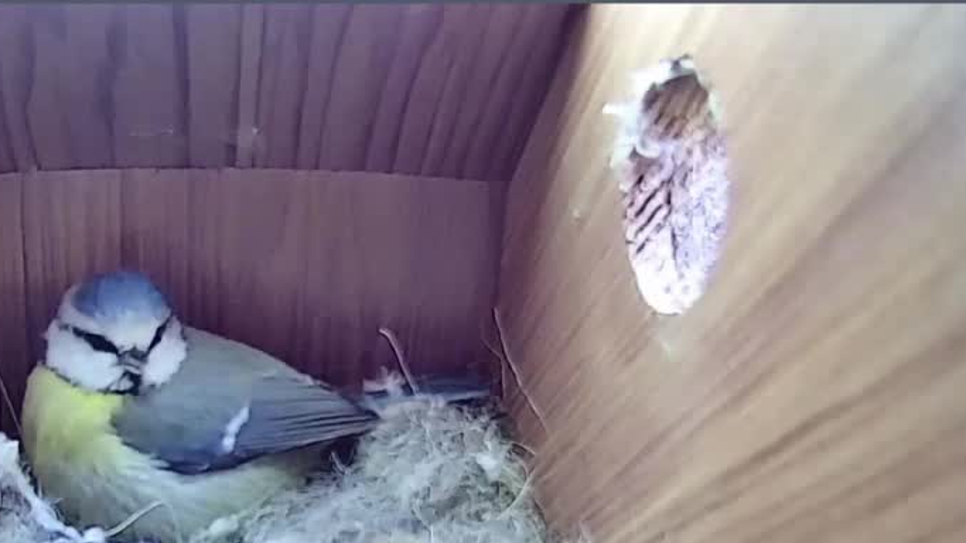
Query: For this image, determine the depth of the bird. Measure in millimeters. Just the number.
Result: 506
